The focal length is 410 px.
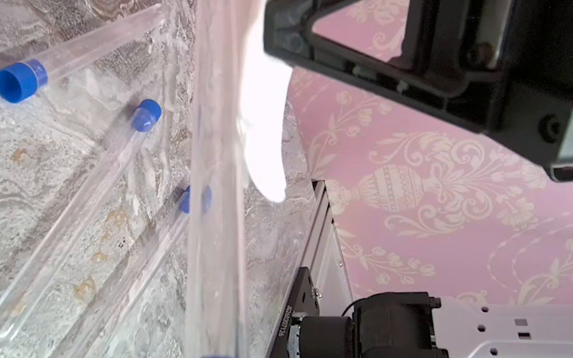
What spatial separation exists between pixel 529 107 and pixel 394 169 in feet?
1.915

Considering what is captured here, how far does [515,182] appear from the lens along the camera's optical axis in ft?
2.244

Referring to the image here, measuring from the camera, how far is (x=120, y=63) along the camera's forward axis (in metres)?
0.253

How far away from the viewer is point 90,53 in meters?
0.215

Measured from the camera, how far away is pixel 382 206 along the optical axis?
746 millimetres

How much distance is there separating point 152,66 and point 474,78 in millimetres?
219

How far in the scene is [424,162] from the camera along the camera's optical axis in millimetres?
699

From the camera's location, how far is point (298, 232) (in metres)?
0.566

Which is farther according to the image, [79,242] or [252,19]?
[79,242]

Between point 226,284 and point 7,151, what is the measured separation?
0.445 feet

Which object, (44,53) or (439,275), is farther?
(439,275)

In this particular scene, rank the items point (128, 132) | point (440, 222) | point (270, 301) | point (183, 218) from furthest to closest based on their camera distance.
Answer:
point (440, 222), point (270, 301), point (183, 218), point (128, 132)

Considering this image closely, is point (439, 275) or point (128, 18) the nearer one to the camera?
point (128, 18)

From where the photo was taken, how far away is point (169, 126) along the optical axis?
300 mm

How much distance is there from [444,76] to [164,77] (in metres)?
0.214

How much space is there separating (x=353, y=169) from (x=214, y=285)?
64.2cm

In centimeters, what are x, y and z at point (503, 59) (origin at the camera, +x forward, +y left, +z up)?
(13.9, -6.5, 3.5)

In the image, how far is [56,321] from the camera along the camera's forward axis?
0.612 feet

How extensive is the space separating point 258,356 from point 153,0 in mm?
308

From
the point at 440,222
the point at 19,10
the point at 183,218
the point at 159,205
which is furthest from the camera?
the point at 440,222

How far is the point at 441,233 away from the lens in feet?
2.440

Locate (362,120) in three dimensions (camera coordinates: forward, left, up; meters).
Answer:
(0.691, -0.114, 0.090)

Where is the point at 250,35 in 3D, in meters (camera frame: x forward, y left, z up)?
(0.131, 0.012, 0.044)
